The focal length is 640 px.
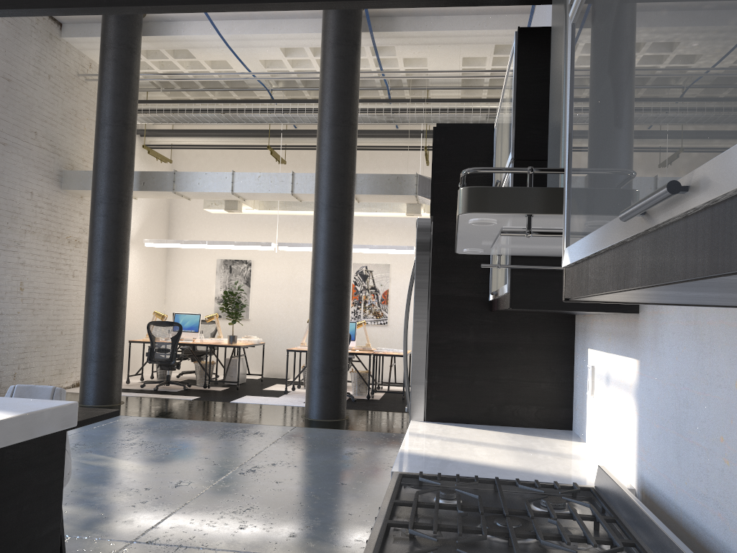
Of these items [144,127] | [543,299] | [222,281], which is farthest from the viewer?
[222,281]

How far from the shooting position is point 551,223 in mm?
1197

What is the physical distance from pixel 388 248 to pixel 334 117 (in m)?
3.20

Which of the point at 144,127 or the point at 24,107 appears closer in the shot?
the point at 24,107

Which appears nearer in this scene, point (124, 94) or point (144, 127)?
point (124, 94)

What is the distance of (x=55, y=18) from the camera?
921 cm

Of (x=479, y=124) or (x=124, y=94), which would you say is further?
(x=124, y=94)

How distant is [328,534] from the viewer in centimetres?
386

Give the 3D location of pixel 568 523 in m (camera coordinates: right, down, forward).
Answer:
(0.48, 0.56, 1.52)

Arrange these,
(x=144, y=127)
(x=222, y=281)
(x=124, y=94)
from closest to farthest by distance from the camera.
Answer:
(x=124, y=94) < (x=144, y=127) < (x=222, y=281)

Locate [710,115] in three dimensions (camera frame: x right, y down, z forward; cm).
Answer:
(22, -11, 41)

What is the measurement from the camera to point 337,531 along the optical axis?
3.91 meters

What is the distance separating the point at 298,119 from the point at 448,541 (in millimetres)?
10211

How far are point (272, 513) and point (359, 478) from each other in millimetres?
1144

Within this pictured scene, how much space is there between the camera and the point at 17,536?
2.19m

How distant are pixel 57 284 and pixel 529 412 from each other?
8.63 metres

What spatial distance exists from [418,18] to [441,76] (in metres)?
0.92

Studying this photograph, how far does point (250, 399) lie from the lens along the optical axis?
9514 millimetres

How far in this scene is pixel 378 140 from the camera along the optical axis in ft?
37.6

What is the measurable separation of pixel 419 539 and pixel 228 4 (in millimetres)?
1505

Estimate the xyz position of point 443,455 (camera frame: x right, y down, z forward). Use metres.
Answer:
(0.25, 0.55, 2.08)

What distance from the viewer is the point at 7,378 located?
27.8 feet

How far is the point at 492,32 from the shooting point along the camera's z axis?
8628mm
